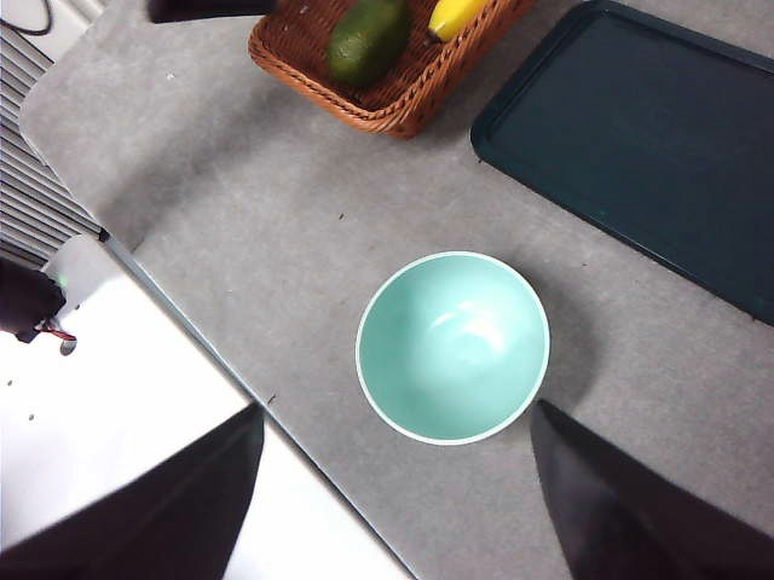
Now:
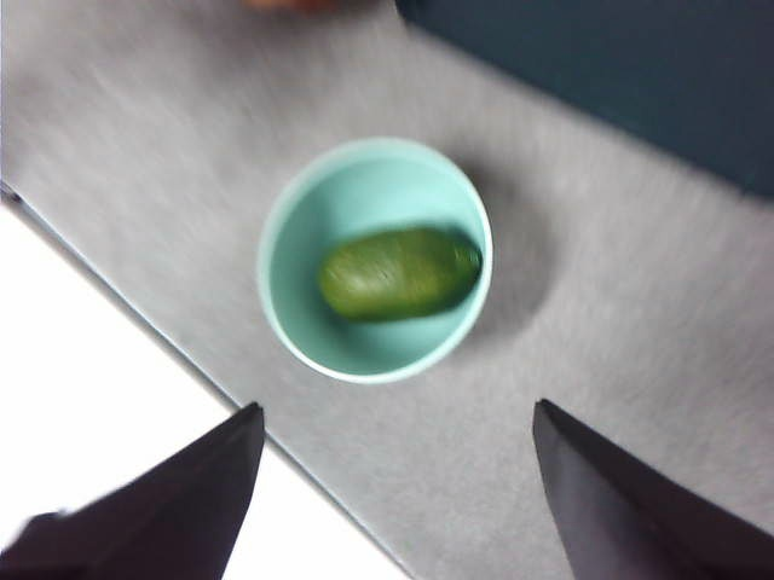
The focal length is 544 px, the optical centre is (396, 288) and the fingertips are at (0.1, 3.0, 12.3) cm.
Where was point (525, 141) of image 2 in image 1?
[573, 260]
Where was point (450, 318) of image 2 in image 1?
[509, 398]
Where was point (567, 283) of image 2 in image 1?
[606, 378]
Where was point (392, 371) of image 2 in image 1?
[455, 439]
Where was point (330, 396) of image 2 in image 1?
[395, 459]
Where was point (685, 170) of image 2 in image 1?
[705, 296]
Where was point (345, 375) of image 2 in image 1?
[413, 434]
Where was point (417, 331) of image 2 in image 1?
[480, 408]
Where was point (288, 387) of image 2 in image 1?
[358, 447]
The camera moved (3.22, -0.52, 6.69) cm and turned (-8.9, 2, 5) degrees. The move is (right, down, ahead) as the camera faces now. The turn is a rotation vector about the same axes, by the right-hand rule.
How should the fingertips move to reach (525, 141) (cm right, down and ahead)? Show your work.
Match in image 1: (573, 260)
Lens distortion: small
Corrected for the turn = (573, 260) rotated by (8.9, -2, -5) degrees = (549, 160)
Parallax in x = 549 − 525 = 24 px
Pixels from centre = 549 − 396 = 153 px
Depth = (focal length × move right − pixels from centre × move ahead) ÷ parallax = (544 × 3.22 − 153 × 6.69) ÷ 24 = (1751.68 − 1023.57) ÷ 24 = 728.11 ÷ 24 = 30.3 cm
Right of the camera = (x − centre x) × depth ÷ focal length = (525 − 396) × 30.3 ÷ 544 = 7.2 cm
Down from the camera = (y − centre y) × depth ÷ focal length = (141 − 288) × 30.3 ÷ 544 = -8.2 cm
From the fingertips = (right, down, depth) − fingertips = (7.2, -8.2, 30.3) − (0.1, 3.0, 12.3) = (7.1, -11.2, 18.0) cm
Between the fingers? no
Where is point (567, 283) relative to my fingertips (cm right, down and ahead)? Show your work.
Match in image 1: (606, 378)
Lens distortion: small, but the parallax is too slight for a reliable depth
Depth ≈ 28.8 cm
Right of the camera = (x − centre x) × depth ÷ focal length = (567 − 396) × 28.8 ÷ 544 = 9.1 cm
Down from the camera = (y − centre y) × depth ÷ focal length = (283 − 288) × 28.8 ÷ 544 = -0.3 cm
From the fingertips = (right, down, depth) − fingertips = (9.1, -0.3, 28.8) − (0.1, 3.0, 12.3) = (9.0, -3.3, 16.5) cm
Between the fingers? no
